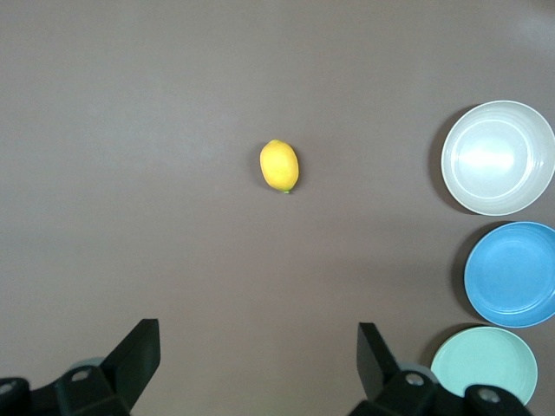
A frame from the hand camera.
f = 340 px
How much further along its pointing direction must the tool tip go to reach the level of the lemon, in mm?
about 391 mm
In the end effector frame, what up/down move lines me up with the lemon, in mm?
up by 115 mm
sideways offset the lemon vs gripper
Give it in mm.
right by 7 mm
